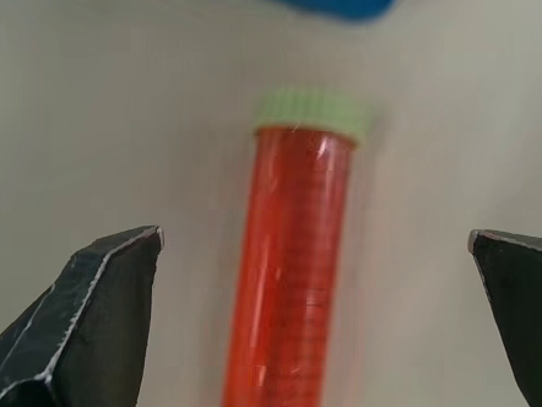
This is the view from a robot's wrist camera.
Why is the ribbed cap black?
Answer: It's pale green, not black.
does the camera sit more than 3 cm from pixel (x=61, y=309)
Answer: Yes
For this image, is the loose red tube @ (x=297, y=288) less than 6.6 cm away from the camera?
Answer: No
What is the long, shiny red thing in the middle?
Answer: It looks like a plastic tube with a cap on its end.
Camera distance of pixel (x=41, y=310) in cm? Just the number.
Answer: 6.5
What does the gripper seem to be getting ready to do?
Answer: Pick up a capped tube
